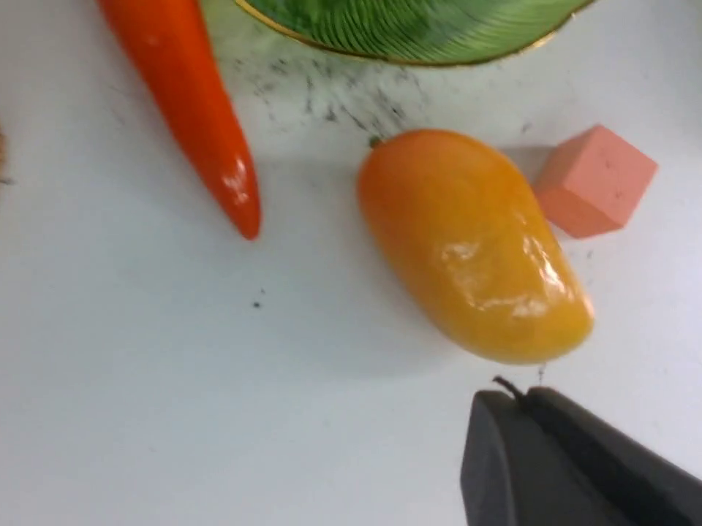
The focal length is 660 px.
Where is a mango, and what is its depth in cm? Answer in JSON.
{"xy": [473, 244], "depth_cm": 24.7}
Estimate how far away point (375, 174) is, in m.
0.270
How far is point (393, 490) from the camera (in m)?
0.298
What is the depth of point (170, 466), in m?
0.283
